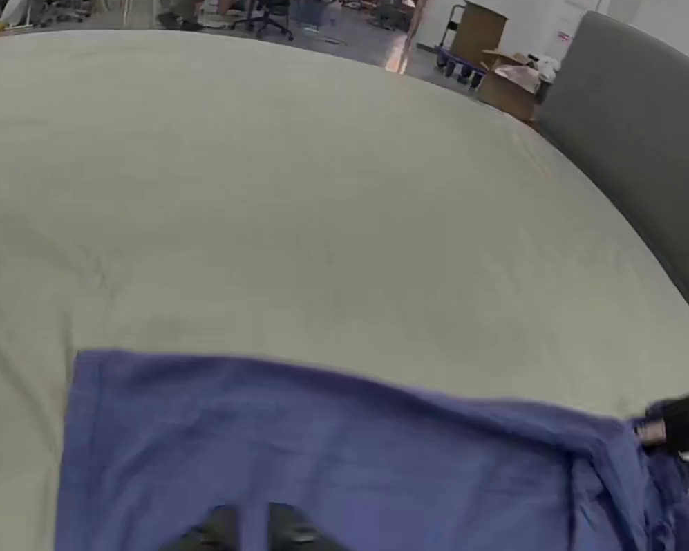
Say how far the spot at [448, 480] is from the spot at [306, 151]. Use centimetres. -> Straight line: 39.8cm.
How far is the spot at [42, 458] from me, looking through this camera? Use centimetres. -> I'd say 14.5cm.
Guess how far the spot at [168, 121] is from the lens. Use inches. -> That's 17.7in.
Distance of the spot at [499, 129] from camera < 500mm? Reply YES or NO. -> NO.
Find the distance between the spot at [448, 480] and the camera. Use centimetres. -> Depth: 22.6cm.
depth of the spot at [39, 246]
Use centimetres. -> Estimated at 24.1cm.
